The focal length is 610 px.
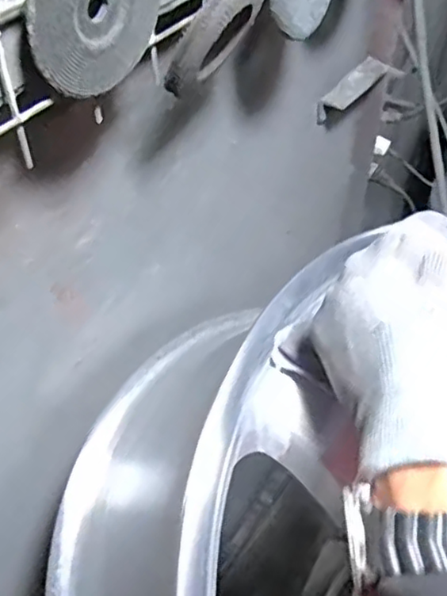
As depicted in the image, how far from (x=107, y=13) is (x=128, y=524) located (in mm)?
401

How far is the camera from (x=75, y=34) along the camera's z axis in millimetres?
310

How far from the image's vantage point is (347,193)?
0.904 metres

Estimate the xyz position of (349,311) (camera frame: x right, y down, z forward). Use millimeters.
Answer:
(62, 7, 310)

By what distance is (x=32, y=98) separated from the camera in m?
0.320

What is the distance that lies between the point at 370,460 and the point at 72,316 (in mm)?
315

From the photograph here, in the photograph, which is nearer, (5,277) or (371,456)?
(371,456)

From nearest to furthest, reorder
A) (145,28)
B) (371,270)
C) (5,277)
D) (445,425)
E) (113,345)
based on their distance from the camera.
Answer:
1. (445,425)
2. (371,270)
3. (145,28)
4. (5,277)
5. (113,345)

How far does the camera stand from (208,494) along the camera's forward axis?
1.089 ft

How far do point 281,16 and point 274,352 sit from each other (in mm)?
257

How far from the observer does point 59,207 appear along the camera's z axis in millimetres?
453

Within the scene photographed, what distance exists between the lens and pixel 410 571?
0.829 feet

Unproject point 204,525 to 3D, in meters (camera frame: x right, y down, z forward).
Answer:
(-0.010, 0.116, 0.323)

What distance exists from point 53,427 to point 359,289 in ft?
1.246

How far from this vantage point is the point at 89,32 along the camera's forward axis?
1.049 feet

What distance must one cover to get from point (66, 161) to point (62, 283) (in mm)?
105

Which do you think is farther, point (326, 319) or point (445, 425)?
point (326, 319)

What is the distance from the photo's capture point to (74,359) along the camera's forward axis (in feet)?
1.831

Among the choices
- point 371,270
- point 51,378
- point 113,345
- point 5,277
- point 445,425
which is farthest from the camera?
point 113,345

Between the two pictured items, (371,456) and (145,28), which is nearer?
(371,456)

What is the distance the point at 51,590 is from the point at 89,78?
1.244ft

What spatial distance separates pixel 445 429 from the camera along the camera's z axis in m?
0.269

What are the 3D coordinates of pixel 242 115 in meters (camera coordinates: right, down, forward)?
(0.020, -0.183, 0.608)
